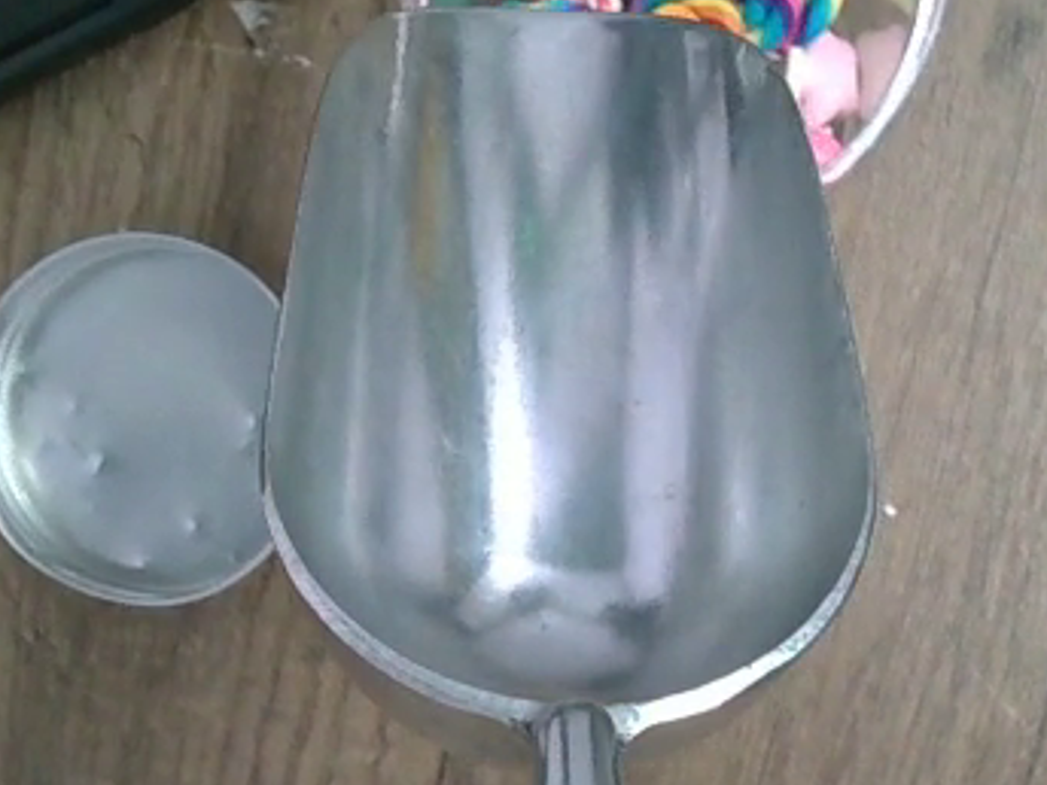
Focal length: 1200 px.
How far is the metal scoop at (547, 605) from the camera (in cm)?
10.5
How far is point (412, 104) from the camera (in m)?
0.116
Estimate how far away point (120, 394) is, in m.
0.288
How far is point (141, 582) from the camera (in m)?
0.289
